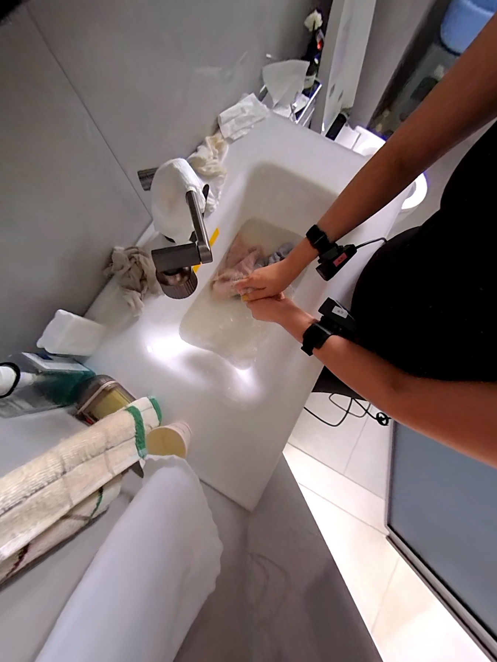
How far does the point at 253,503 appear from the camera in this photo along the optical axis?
0.384 m

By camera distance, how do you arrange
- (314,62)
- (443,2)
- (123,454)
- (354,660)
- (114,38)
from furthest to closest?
(443,2), (314,62), (114,38), (354,660), (123,454)

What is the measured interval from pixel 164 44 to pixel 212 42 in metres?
0.142

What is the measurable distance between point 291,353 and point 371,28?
1.234m

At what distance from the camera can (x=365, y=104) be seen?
3.312 ft

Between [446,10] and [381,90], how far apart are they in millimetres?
501

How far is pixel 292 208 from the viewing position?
1.978 ft

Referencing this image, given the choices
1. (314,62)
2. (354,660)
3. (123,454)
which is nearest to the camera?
(123,454)

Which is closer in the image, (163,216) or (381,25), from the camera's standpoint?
(163,216)

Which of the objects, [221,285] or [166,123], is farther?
[166,123]

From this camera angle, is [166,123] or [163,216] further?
[166,123]

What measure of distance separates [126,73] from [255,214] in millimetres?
422

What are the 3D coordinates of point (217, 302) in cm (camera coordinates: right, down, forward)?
(-8.1, -7.6, 57.5)

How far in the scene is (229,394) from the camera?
46.0 centimetres

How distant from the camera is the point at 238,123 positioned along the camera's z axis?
1.745 ft

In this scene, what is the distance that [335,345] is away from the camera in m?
0.341

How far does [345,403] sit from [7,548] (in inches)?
31.22

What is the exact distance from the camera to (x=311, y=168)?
0.556 metres

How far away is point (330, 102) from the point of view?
0.900m

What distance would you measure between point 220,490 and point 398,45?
5.524 ft

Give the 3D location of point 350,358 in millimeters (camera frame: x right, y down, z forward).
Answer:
(149, 41, 322)

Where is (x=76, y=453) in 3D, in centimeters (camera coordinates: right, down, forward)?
(-14.9, 10.6, 19.1)

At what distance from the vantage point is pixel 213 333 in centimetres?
57.0
